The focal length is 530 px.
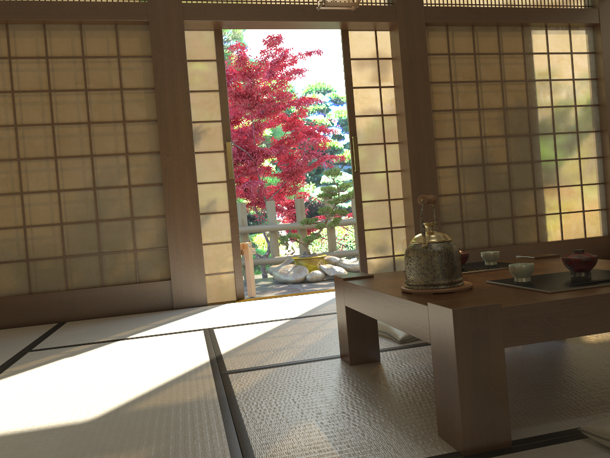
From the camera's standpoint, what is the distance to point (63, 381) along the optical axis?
7.25ft

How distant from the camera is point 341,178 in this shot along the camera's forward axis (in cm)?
1097

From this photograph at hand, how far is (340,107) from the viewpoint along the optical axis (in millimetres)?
10961

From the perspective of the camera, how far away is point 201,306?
407 centimetres

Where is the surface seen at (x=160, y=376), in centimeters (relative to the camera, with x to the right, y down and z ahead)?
(-59, 61, 217)

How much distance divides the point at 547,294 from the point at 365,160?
11.0ft

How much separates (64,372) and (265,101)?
527cm

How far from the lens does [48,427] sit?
1.68 metres

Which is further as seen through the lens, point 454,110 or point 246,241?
point 246,241

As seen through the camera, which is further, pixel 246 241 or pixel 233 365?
pixel 246 241

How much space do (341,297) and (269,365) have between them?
16.6 inches

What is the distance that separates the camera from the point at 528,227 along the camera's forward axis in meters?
4.89

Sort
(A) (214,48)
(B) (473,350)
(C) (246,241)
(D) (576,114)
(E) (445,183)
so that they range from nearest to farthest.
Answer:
(B) (473,350)
(A) (214,48)
(E) (445,183)
(D) (576,114)
(C) (246,241)

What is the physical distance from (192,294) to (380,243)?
169cm

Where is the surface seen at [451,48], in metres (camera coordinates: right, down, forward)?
(1.31, -1.61, 4.72)

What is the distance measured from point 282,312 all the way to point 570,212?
10.3 feet

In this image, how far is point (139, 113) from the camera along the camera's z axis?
162 inches

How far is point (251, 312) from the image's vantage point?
142 inches

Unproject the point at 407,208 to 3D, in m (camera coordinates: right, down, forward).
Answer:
(0.90, -0.18, 4.62)

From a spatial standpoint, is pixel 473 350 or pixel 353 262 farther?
pixel 353 262

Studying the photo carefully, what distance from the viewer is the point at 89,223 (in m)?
4.02

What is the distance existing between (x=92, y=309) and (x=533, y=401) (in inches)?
131

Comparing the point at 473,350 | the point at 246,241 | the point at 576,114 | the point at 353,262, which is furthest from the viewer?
the point at 246,241
